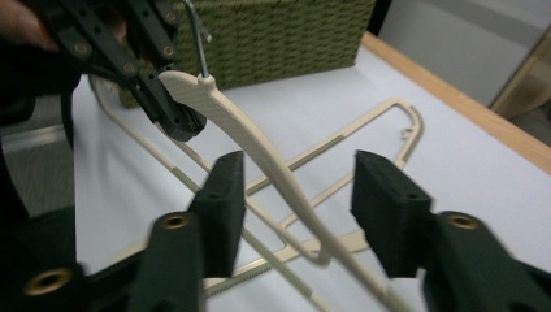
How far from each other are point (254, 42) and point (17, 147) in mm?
1369

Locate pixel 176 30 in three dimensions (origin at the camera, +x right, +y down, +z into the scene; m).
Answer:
(-0.063, -0.080, 0.179)

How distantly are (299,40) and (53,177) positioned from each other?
3.885 ft

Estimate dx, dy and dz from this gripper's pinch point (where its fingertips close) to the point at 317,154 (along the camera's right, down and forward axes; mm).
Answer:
(41, -9, 219)

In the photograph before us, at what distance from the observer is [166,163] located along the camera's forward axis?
0.308 metres

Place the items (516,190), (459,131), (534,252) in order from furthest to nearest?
(459,131) → (516,190) → (534,252)

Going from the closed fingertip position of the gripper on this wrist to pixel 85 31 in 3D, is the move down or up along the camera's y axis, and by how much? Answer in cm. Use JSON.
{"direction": "up", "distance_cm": 7.3}

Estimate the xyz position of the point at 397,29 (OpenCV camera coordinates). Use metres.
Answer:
(0.686, -0.711, 1.577)

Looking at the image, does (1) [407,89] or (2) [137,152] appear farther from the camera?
(1) [407,89]

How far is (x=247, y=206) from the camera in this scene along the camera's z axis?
10.97 inches

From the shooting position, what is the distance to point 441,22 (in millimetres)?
1365

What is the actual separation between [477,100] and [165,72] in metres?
1.575

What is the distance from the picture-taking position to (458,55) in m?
1.344

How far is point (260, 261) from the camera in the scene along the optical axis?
0.238 meters

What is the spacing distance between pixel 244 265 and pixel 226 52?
0.269 metres

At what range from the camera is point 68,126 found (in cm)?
34.2

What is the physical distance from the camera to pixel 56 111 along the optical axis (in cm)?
139.3

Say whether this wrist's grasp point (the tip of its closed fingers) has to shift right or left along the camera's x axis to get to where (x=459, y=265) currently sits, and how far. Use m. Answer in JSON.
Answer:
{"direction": "right", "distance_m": 0.027}

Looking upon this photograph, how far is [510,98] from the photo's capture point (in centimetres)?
127.3

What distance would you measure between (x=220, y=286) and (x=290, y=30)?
1.090 ft

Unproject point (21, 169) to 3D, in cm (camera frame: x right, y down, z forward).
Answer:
(-102.2, 5.6, 113.0)

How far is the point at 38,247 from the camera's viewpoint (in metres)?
0.343

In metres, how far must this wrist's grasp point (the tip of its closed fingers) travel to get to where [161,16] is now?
0.134

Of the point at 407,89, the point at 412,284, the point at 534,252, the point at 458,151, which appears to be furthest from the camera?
the point at 407,89

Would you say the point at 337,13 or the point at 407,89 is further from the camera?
the point at 407,89

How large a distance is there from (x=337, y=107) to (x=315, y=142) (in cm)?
8.6

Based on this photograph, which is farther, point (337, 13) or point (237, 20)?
point (337, 13)
